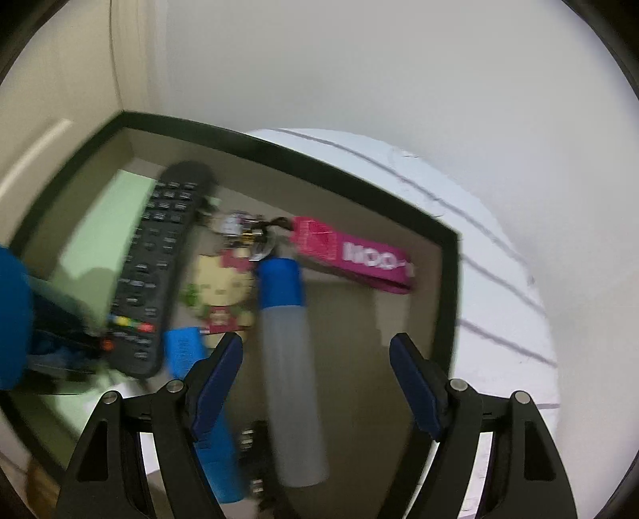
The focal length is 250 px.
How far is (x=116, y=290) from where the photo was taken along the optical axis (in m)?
0.104

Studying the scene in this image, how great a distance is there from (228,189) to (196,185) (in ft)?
0.083

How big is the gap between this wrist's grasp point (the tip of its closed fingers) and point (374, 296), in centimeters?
4.8

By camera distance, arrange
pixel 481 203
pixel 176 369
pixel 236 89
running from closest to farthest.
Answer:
pixel 176 369 → pixel 481 203 → pixel 236 89

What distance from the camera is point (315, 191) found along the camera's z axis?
15.0 cm

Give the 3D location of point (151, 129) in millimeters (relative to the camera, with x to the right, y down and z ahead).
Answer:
(-128, -110, 144)

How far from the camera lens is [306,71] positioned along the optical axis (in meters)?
0.273

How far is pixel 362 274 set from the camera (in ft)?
0.463

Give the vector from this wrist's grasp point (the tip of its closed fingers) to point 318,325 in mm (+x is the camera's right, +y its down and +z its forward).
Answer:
(4, -3, 5)

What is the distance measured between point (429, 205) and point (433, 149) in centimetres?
12.6

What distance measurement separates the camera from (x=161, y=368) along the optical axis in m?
0.099

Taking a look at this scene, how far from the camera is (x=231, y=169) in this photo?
0.505 feet

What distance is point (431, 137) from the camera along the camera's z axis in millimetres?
268

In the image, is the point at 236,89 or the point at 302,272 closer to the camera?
the point at 302,272

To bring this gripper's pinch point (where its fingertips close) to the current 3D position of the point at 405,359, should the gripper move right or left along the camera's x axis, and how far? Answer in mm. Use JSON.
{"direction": "right", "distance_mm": 36}

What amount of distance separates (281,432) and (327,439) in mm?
30

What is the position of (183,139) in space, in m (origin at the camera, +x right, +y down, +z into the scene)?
(-0.094, -0.093, 0.145)

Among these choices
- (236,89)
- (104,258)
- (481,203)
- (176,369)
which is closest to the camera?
(176,369)

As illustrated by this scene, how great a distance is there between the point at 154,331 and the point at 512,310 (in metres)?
0.307

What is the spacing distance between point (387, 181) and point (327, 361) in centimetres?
17.1

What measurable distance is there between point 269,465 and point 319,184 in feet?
0.521

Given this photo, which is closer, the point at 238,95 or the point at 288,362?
the point at 288,362

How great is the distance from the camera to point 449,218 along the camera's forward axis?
0.220 meters

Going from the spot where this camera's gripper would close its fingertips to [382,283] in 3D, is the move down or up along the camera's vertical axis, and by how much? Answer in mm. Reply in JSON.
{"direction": "up", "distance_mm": 26}

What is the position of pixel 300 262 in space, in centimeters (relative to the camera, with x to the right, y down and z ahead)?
(-0.6, -0.2, 14.8)

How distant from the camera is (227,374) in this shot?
3.29 inches

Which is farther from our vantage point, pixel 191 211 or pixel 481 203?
pixel 481 203
